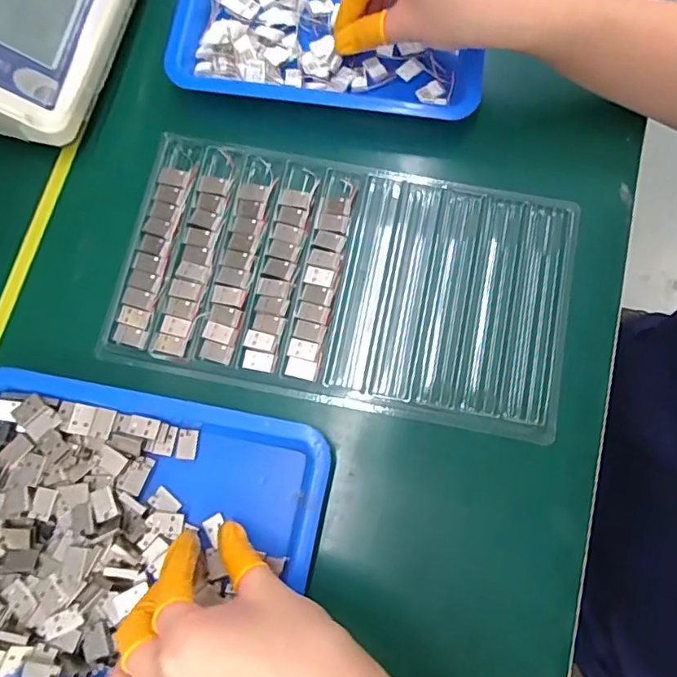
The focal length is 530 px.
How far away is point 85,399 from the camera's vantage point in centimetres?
32.7

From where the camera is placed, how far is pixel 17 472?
1.055 feet

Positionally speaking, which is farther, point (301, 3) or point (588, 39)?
point (301, 3)

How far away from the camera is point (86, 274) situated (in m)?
0.37

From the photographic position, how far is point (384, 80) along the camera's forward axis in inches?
14.79

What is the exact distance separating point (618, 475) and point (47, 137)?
43.8cm

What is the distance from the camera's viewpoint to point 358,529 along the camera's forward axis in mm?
331

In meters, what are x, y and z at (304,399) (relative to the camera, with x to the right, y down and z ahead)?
(-0.021, 0.039, 0.339)

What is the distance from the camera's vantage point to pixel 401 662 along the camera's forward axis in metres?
0.31

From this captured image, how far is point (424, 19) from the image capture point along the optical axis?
318mm

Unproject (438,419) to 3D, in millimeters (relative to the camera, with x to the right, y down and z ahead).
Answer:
(64, 51, 330)

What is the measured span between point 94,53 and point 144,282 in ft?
0.54

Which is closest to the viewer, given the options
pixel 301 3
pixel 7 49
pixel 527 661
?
pixel 527 661

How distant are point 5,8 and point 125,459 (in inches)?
11.37

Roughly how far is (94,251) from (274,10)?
0.22 m

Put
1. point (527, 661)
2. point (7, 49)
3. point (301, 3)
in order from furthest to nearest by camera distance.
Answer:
point (301, 3), point (7, 49), point (527, 661)

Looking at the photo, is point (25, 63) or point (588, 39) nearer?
point (588, 39)

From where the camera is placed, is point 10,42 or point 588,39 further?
point 10,42

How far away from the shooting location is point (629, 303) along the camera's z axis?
1.08m

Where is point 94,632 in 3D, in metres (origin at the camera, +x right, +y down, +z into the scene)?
(-0.134, 0.163, 0.305)

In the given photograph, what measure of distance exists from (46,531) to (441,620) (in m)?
0.24

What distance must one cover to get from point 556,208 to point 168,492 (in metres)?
0.31

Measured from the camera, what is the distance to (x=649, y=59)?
0.31 m
